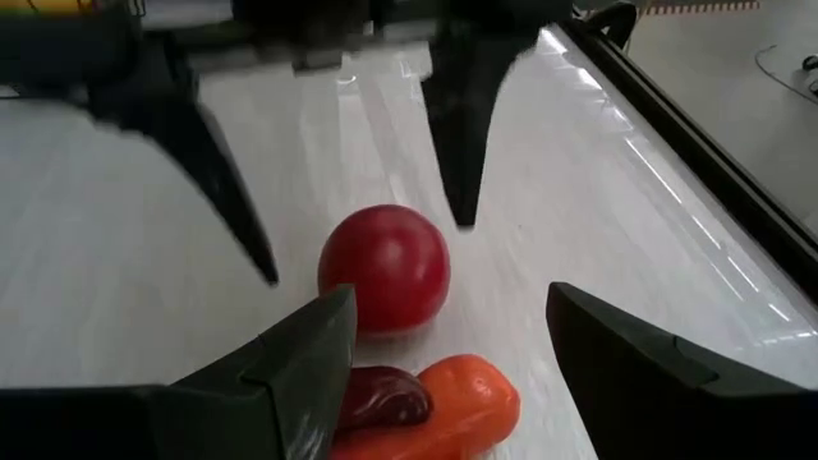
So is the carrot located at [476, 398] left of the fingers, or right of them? right
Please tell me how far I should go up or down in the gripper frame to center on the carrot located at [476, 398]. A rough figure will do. It's 7 centimetres down in the gripper's frame.
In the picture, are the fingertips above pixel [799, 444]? Yes.
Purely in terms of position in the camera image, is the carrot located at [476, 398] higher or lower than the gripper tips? In the camera image, the carrot located at [476, 398] appears lower than the gripper tips.
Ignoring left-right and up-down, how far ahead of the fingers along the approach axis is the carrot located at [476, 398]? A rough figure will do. Something like 4 centimetres.
